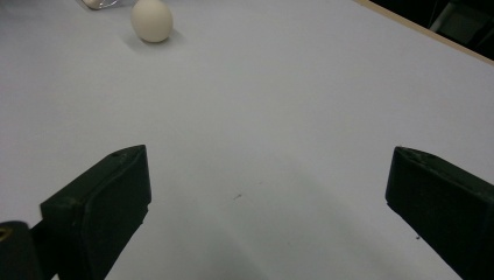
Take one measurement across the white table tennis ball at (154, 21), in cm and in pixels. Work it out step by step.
Physical size ≈ 3.6 cm
Edges: (132, 21), (171, 21)
Size in the image = 171 - 132 = 39 px
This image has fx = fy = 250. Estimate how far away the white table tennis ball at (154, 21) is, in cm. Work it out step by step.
Depth = focal length * physical size / size in the image = 250 * 3.6 / 39 = 23.1 cm
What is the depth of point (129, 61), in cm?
23.4
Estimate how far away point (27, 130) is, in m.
0.17
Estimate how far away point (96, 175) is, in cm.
6.8
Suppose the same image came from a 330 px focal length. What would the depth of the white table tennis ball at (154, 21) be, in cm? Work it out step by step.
Depth = focal length * physical size / size in the image = 330 * 3.6 / 39 = 30.5 cm
